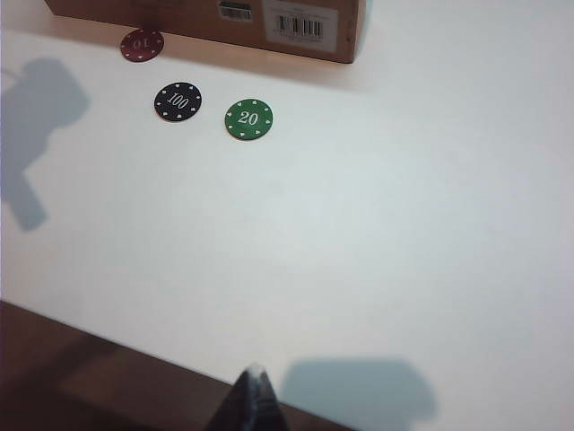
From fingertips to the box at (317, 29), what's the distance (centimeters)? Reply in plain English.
Roughly 29.2 cm.
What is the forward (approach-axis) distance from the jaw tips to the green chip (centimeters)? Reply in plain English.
25.6 cm.
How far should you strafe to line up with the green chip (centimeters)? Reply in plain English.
From here, 3.0 cm left.
